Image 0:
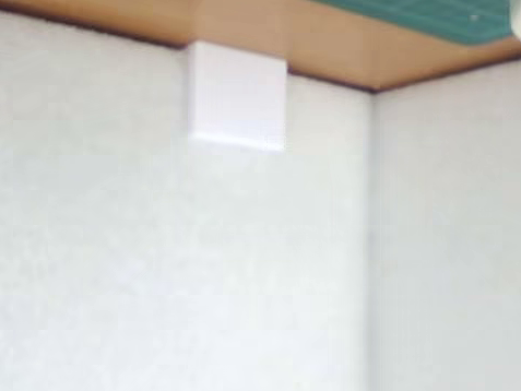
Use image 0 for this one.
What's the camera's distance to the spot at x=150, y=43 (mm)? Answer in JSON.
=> {"result_mm": 530}
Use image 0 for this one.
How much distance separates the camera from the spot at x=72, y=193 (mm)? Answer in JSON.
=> {"result_mm": 484}
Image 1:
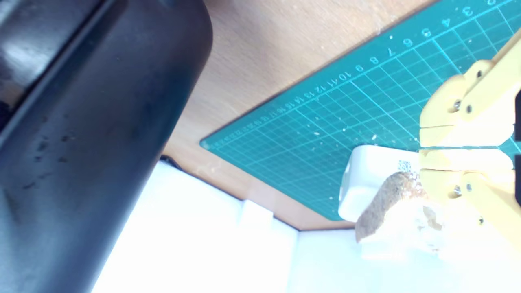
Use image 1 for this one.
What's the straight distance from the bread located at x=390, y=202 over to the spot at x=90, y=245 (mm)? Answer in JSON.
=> {"result_mm": 239}
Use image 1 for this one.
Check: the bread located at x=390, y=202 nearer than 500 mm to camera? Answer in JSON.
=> {"result": true}
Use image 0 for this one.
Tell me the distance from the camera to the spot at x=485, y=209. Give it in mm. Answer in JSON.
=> {"result_mm": 536}
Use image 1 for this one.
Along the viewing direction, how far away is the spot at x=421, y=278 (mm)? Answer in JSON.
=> {"result_mm": 463}
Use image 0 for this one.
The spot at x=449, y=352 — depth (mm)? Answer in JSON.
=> {"result_mm": 550}
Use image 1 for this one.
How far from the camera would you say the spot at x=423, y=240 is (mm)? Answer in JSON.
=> {"result_mm": 334}
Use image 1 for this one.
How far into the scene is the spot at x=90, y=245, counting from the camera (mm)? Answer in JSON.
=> {"result_mm": 144}
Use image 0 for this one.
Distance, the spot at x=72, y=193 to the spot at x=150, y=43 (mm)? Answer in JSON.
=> {"result_mm": 116}
